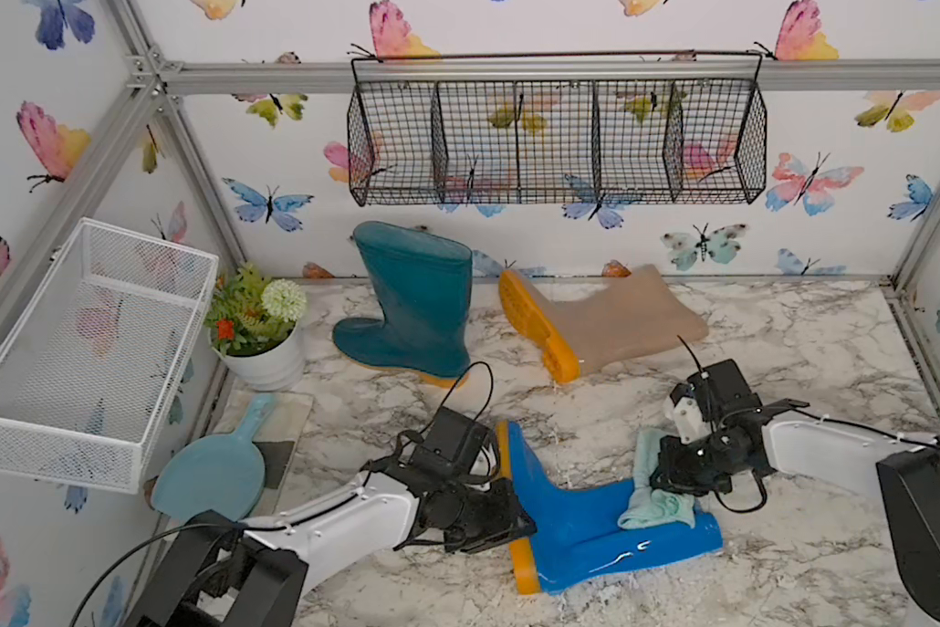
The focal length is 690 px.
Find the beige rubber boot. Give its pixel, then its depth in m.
(642, 309), 1.181 m
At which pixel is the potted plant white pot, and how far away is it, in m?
(276, 365), 1.020 m
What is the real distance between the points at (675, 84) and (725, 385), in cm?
43.0
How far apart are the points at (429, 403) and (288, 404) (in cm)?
21.5
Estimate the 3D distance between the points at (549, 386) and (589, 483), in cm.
17.9
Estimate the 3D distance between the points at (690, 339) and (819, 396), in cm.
21.8
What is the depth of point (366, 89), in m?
0.947
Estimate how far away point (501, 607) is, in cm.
87.4
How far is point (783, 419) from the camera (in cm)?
70.2
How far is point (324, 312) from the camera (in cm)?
118.9
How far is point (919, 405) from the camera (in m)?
1.070
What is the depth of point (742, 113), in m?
0.975
